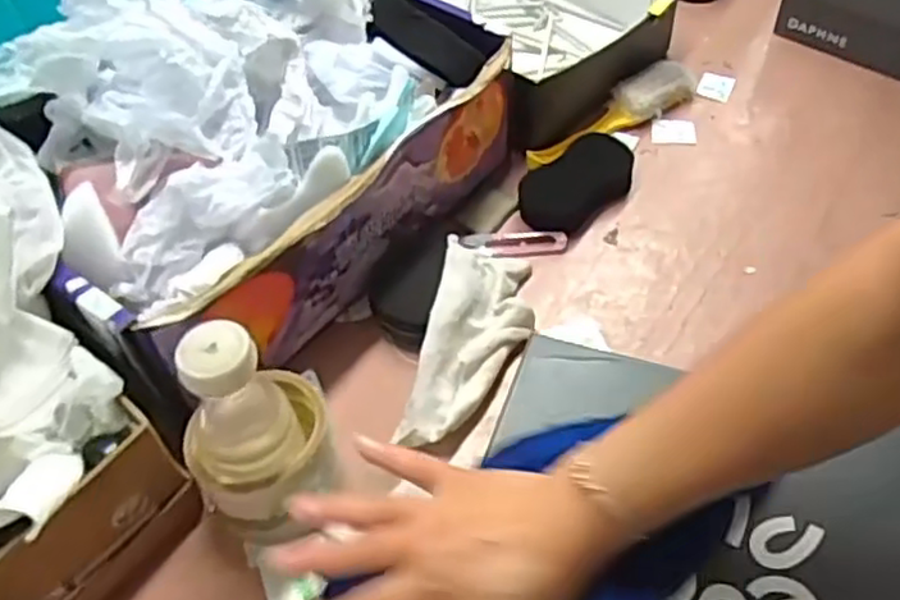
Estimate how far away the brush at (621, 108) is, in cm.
85.5
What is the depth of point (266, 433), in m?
0.47
